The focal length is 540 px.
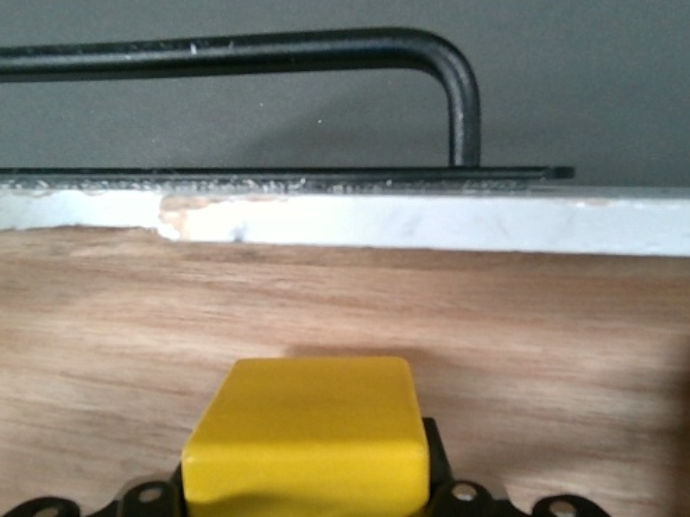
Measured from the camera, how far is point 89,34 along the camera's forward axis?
27.8cm

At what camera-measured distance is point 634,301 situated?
149 mm

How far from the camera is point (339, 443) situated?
10.6 cm

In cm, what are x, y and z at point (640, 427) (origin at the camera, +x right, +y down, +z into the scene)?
(8.6, 4.9, 15.5)

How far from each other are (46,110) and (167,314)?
18.5 centimetres

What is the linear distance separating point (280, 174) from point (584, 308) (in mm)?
94

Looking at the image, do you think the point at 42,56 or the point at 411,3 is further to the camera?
the point at 411,3

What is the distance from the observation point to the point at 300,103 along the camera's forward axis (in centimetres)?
26.7

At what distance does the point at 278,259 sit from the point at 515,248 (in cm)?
9.0

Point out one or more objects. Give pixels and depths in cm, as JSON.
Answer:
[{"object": "handle", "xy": [188, 59], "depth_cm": 12.4}]

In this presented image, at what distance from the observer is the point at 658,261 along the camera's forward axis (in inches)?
3.42

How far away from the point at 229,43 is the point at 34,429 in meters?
0.152

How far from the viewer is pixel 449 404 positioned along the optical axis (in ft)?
0.537

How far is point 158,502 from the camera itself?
11.3 centimetres

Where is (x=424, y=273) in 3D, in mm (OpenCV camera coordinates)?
(23, 4, 158)

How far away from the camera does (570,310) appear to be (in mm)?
153

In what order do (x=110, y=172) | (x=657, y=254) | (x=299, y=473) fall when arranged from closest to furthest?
1. (x=657, y=254)
2. (x=299, y=473)
3. (x=110, y=172)

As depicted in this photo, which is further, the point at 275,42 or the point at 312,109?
the point at 312,109
